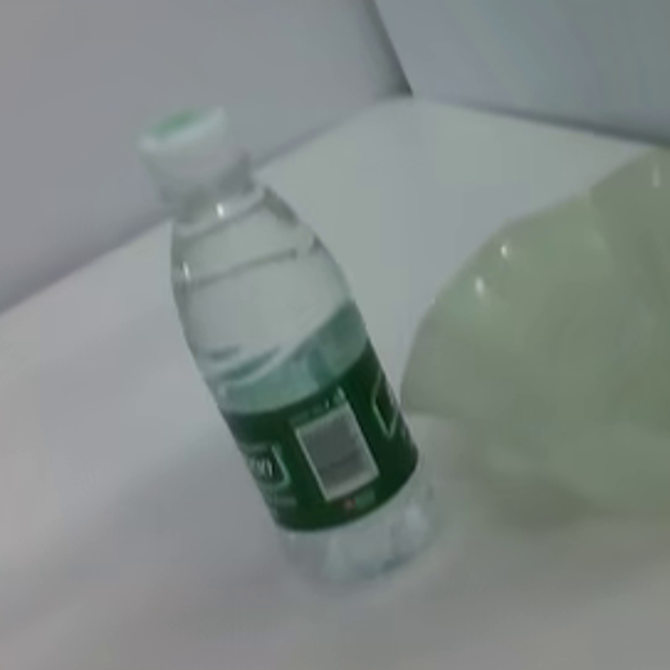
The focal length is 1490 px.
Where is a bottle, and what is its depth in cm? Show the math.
Pixel: (273, 325)
Endpoints: (173, 117), (388, 568)
Span in the image = sqrt((388 - 173)^2 + (568 - 117)^2) = 500 px
True span: about 18.0 cm
Depth = focal length * true span / span in the image = 1490 * 18.0 / 500 = 53.6 cm
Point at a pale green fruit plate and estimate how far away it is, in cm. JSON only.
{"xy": [547, 344], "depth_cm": 60.7}
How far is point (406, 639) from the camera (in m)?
0.509
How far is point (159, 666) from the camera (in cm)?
54.5
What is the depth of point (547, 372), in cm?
60.0
